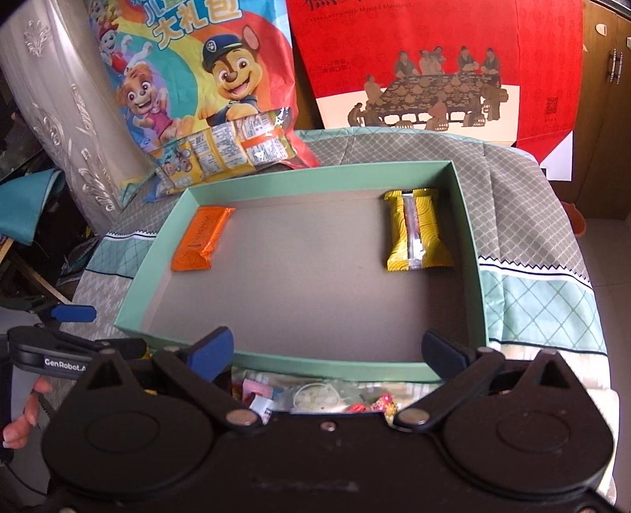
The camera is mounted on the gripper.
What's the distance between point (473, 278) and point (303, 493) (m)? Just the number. 0.239
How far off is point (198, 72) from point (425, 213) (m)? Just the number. 0.420
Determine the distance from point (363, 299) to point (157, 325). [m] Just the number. 0.263
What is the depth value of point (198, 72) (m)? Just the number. 0.382
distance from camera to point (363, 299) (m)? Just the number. 0.292
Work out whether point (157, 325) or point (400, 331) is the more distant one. point (157, 325)
